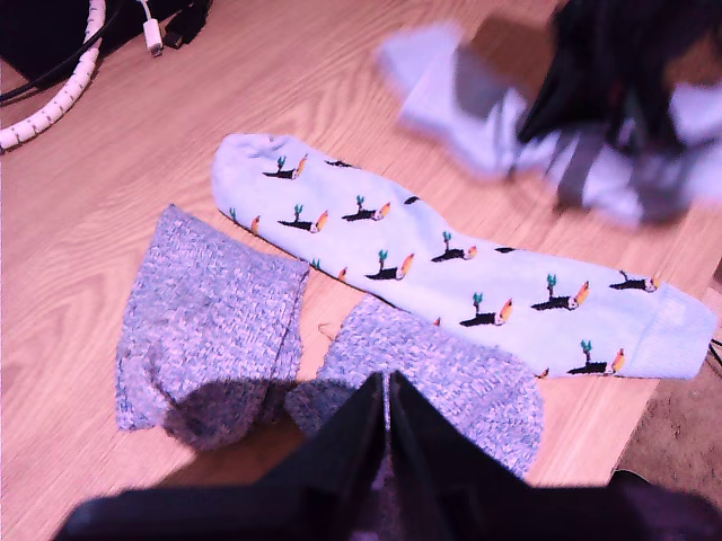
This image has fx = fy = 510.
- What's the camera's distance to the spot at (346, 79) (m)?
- 0.385 metres or so.
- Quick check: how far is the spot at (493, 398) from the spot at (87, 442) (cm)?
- ~20.1 centimetres
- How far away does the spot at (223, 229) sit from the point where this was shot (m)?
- 0.318 metres.
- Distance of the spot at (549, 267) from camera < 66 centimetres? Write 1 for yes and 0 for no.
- 1
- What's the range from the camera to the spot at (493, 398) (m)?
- It's 0.242 metres away.
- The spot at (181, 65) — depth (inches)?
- Maybe 15.3 inches.
